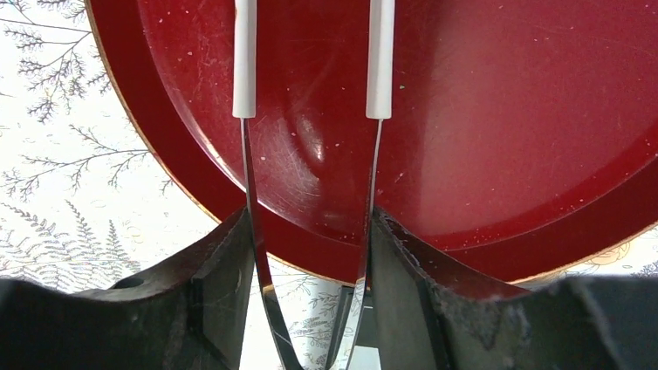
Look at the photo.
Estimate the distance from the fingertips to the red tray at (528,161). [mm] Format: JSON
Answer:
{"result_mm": 127}
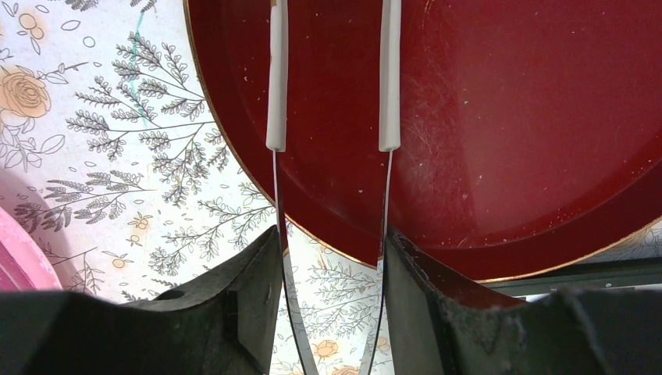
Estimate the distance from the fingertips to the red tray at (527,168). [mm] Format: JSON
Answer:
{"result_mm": 138}
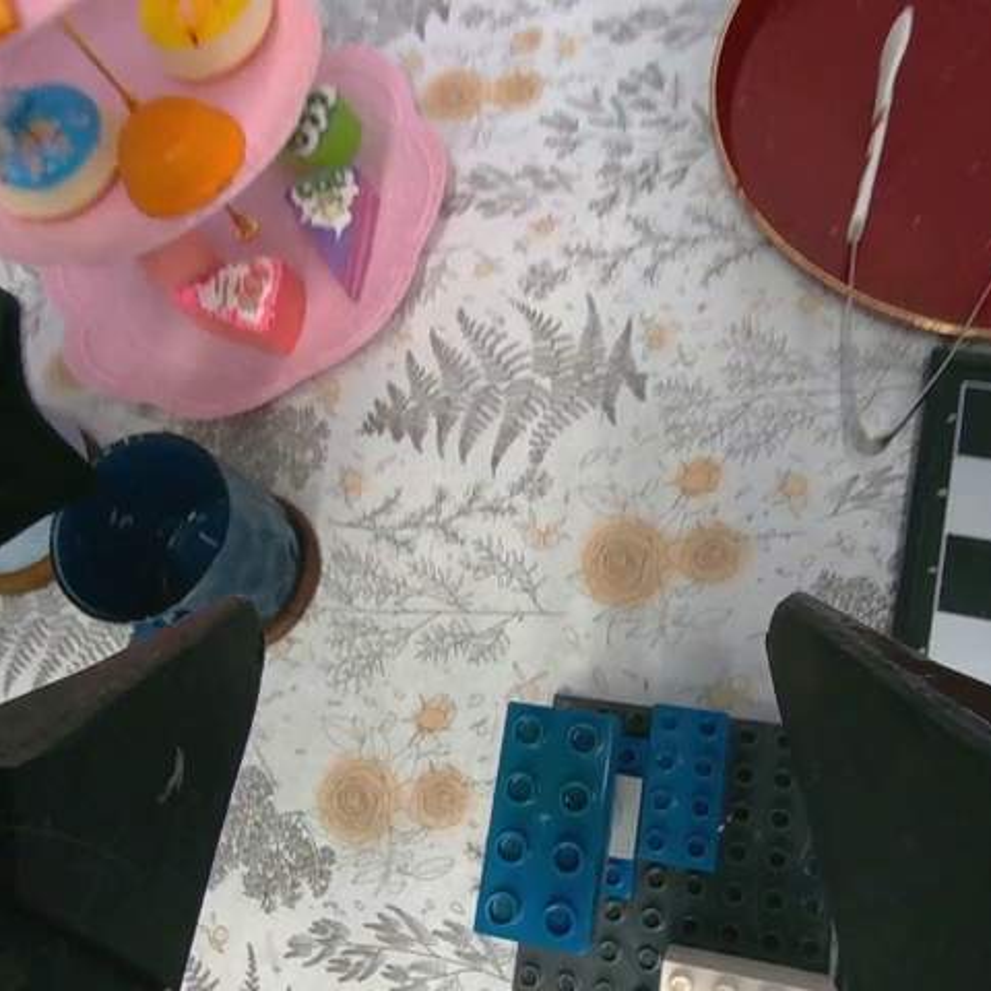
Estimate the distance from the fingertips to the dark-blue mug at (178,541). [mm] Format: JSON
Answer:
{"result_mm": 361}
